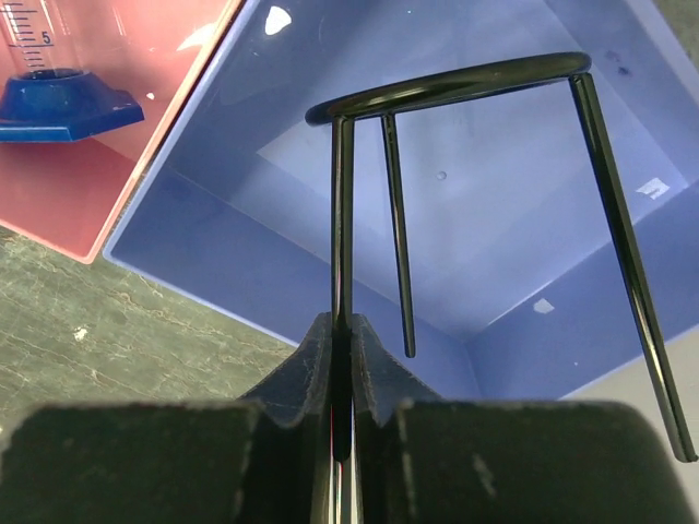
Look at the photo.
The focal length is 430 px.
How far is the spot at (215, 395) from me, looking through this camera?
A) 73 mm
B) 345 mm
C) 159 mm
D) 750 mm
B) 345 mm
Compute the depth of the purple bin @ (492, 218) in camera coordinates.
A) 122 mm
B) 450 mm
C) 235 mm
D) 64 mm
C) 235 mm
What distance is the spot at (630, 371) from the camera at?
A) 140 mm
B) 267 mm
B) 267 mm
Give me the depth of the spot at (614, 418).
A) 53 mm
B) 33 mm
B) 33 mm
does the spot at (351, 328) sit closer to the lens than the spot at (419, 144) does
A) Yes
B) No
A) Yes
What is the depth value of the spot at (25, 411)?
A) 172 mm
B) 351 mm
B) 351 mm
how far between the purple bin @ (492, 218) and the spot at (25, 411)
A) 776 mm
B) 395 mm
B) 395 mm
